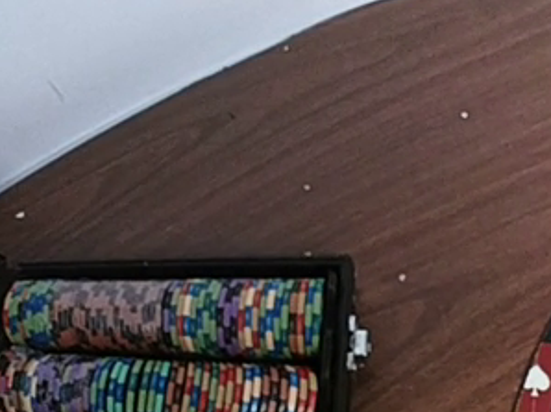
closer: the surface at (172, 63) or the surface at (409, 130) = surface at (409, 130)
the surface at (379, 233) z-depth (centimeters) = 34.8
the surface at (363, 266) distance from the surface at (409, 130) (centimeters) = 10.1
lens-to-surface at (363, 266) distance (centimeters) = 33.9
distance the surface at (285, 85) to the surface at (172, 63) (centimeters) = 8.6
depth order the surface at (285, 85) vs the surface at (182, 248) - farther = surface at (285, 85)
